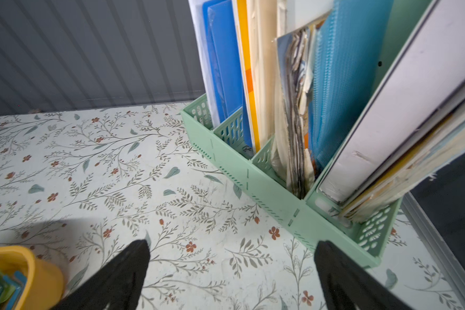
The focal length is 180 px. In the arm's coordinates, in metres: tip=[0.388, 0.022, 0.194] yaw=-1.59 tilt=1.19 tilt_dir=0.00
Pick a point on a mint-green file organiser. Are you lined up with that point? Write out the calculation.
Mint-green file organiser: at (261, 182)
Going straight down, the gripper lands at: (241, 292)
Gap right in the picture ≈ 0.033 m
Gap up in the picture ≈ 0.110 m
Picture right, in the arm's axes = (cos(yaw), sin(yaw)) = (cos(-1.59), sin(-1.59)) = (-0.019, -1.000)
Picture up, in the arm's axes = (-sin(yaw), cos(yaw)) = (1.000, -0.019)
Move = gap right * picture right + gap up * picture up = 0.033 * (-0.019, -1.000) + 0.110 * (1.000, -0.019) = (0.109, -0.035) m
Goal = tip + move = (0.388, 0.022) + (0.109, -0.035) = (0.497, -0.013) m
Distance to move = sqrt(0.109^2 + (-0.035)^2) = 0.114 m
Lined up (within 0.02 m)? 0.114 >= 0.02, so no
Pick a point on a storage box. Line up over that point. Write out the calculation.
Storage box: at (35, 269)
Going straight down, the gripper lands at: (241, 292)
Gap right in the picture ≈ -0.246 m
Gap up in the picture ≈ 0.013 m
Picture right, in the arm's axes = (cos(yaw), sin(yaw)) = (cos(-1.59), sin(-1.59)) = (-0.019, -1.000)
Picture up, in the arm's axes = (-sin(yaw), cos(yaw)) = (1.000, -0.019)
Move = gap right * picture right + gap up * picture up = -0.246 * (-0.019, -1.000) + 0.013 * (1.000, -0.019) = (0.018, 0.246) m
Goal = tip + move = (0.388, 0.022) + (0.018, 0.246) = (0.406, 0.268) m
Distance to move = sqrt(0.018^2 + 0.246^2) = 0.247 m
Lined up already (within 0.02 m)? 0.247 >= 0.02, so no
